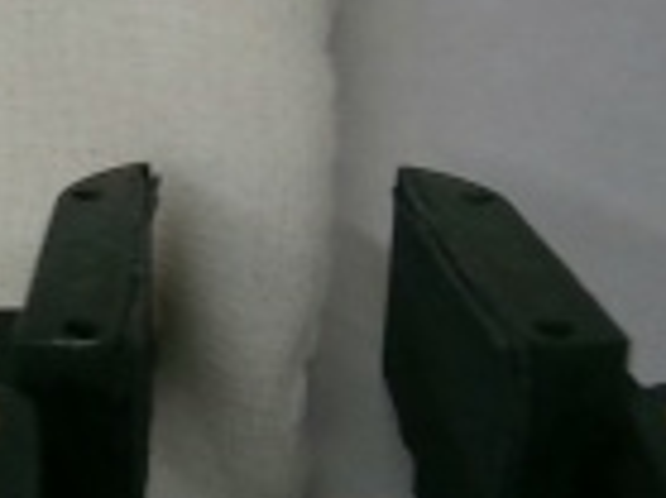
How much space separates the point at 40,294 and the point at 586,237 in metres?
0.07

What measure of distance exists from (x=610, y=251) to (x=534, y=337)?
0.06m

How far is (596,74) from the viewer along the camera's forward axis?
130mm

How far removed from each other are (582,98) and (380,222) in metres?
0.03

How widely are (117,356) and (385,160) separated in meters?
0.07

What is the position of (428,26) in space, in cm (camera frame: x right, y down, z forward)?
(1.2, -2.9, 13.5)

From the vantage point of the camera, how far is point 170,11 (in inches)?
4.03

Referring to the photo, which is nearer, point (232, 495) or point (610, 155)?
point (232, 495)

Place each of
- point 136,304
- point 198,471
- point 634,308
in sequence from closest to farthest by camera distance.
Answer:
point 136,304, point 198,471, point 634,308

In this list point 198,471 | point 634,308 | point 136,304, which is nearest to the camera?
point 136,304

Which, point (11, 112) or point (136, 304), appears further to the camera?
point (11, 112)

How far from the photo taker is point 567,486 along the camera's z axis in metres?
0.07

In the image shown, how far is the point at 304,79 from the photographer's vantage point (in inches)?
3.95

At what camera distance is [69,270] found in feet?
0.25

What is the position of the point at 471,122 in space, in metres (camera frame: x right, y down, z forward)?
(0.016, -0.016, 0.129)

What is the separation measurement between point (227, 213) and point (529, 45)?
5.6 cm

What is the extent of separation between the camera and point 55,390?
0.221ft

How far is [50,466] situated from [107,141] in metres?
0.04

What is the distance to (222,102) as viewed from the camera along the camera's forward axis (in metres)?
0.10

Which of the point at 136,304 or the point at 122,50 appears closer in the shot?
the point at 136,304

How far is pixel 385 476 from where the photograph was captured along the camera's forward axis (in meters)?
0.11

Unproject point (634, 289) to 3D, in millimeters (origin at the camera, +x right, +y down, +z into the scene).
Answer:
(32, 4, 119)

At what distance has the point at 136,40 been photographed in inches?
3.99
